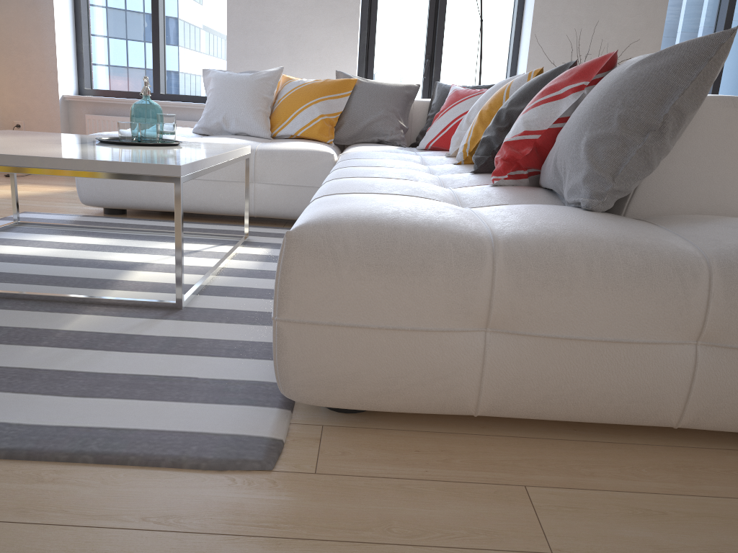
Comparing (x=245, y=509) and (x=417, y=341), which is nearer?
(x=245, y=509)

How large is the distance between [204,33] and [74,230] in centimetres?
297

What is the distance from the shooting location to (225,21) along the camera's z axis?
527 cm

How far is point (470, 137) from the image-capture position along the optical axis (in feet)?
8.78

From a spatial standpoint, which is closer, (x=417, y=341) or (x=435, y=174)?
(x=417, y=341)

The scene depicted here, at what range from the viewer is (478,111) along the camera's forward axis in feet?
9.90

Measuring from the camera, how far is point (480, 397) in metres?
1.27

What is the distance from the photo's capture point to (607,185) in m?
1.47

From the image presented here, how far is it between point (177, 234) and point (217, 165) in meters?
0.48

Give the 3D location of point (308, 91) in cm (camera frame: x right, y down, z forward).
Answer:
(-36, -111, 383)

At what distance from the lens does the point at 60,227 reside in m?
2.97

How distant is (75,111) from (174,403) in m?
4.57

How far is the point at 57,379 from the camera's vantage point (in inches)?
55.8

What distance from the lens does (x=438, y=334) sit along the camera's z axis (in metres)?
1.22

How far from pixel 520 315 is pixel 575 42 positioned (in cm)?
428

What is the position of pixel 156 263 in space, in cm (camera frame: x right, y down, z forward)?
(-81, -5, 244)

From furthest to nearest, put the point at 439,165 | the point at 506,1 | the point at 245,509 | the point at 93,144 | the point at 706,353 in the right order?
the point at 506,1
the point at 439,165
the point at 93,144
the point at 706,353
the point at 245,509

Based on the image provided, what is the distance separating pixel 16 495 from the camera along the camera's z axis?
40.3 inches

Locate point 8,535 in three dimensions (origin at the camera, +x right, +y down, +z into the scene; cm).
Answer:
(-53, 38, 93)

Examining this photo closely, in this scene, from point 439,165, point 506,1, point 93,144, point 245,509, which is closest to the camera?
point 245,509

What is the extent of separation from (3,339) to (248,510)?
3.18ft

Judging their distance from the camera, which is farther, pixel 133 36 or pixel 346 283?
pixel 133 36

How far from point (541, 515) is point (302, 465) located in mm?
423
